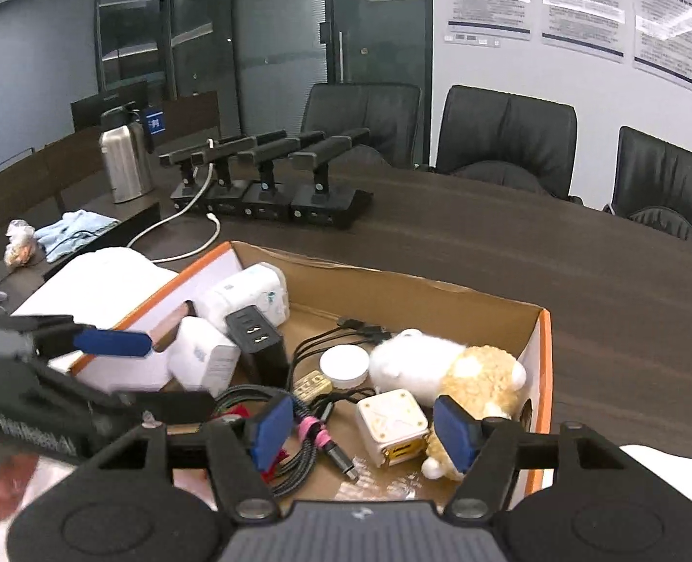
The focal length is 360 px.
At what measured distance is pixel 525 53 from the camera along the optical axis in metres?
1.898

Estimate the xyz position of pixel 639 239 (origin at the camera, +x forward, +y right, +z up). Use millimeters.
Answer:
(529, 558, 95)

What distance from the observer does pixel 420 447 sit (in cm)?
21.8

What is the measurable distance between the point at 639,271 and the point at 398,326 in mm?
428

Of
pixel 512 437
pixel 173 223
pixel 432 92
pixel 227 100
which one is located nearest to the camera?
pixel 512 437

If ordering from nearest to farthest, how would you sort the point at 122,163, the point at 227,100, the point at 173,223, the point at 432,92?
the point at 173,223
the point at 122,163
the point at 432,92
the point at 227,100

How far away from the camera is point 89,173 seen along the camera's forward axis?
1.463m

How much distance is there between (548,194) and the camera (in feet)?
3.428

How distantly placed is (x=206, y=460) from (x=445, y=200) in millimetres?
637

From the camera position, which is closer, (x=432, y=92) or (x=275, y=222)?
(x=275, y=222)

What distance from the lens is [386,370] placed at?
254 mm

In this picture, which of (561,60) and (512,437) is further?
(561,60)

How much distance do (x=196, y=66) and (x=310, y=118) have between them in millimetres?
2946

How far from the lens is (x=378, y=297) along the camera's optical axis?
32.5 centimetres

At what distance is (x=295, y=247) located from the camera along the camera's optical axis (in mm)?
513

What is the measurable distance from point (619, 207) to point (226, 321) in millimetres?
1320

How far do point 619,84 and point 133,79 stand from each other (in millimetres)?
4415

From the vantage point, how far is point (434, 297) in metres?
0.298

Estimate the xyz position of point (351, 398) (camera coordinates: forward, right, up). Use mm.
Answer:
(256, 4, -86)

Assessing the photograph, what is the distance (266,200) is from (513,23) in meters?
2.409

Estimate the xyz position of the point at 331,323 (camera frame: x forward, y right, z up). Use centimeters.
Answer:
(35.7, -1.5, -4.1)

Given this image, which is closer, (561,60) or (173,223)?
(173,223)

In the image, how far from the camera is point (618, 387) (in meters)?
0.263
